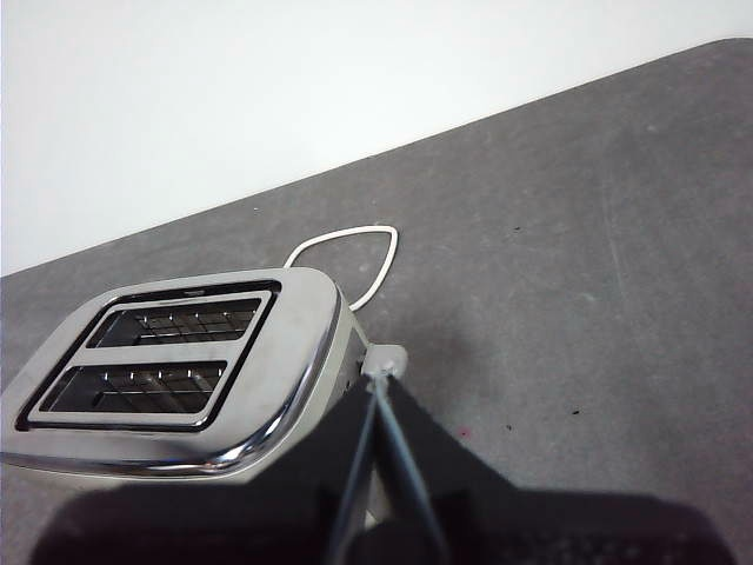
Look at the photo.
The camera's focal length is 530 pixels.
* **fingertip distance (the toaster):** 10 inches
